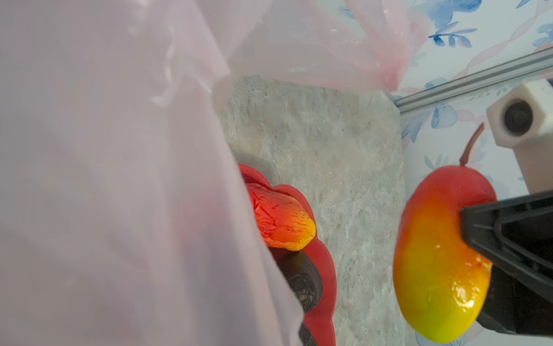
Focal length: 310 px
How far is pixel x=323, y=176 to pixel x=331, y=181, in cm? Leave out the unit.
2.0

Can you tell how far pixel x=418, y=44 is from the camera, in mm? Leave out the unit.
649

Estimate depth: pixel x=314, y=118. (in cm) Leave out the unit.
48.5

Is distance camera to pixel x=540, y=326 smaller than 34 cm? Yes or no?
yes

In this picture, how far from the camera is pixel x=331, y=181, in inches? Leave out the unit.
19.4

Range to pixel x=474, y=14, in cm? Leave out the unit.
58.3

